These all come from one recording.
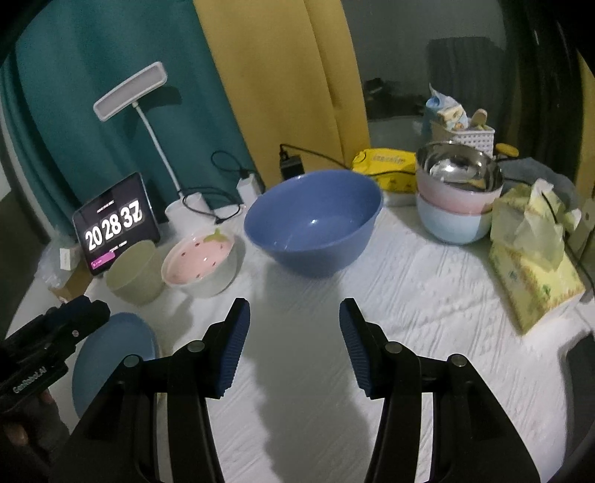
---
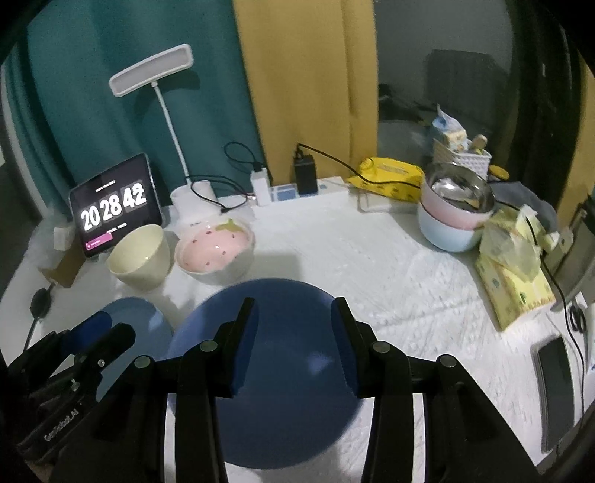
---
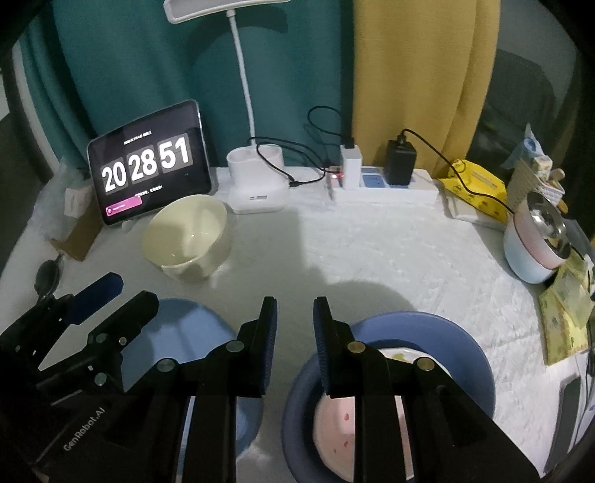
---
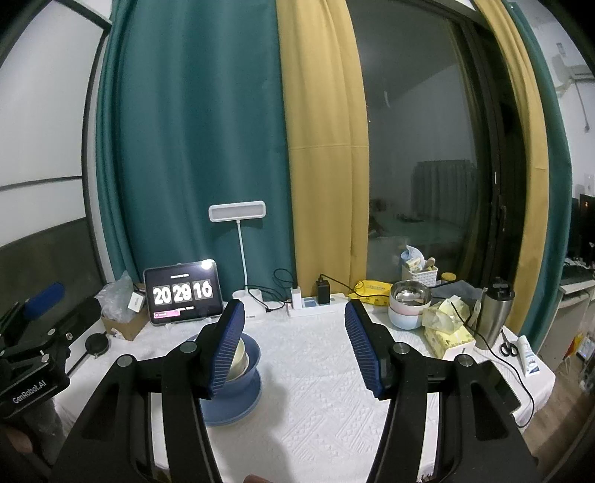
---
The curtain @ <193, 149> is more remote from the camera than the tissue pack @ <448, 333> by 210 millimetres.
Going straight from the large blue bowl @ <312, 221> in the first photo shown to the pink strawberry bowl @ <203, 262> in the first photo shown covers 185 millimetres.
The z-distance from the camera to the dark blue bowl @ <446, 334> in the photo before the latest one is 145 millimetres.
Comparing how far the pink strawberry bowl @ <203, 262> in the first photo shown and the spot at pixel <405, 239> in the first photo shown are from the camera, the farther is the pink strawberry bowl @ <203, 262> in the first photo shown.
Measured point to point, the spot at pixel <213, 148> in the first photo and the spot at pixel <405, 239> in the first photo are 387 millimetres apart.
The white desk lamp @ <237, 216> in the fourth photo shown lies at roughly 604 millimetres from the camera.
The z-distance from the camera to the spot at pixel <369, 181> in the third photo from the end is 356 millimetres.
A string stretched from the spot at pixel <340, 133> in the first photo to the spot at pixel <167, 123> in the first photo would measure 328 millimetres.
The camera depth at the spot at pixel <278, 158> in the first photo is 405 millimetres.
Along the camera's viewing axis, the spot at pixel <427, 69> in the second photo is 477 millimetres out.
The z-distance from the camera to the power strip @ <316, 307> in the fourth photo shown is 673 millimetres.
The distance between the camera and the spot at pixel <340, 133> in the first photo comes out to 370 millimetres.
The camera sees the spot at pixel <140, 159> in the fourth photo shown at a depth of 572 millimetres.
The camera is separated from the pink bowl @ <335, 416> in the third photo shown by 170 millimetres.
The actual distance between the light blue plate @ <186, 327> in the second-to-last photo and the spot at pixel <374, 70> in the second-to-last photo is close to 402 millimetres.
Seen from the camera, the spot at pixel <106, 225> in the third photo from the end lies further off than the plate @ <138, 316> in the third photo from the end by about 132 millimetres.
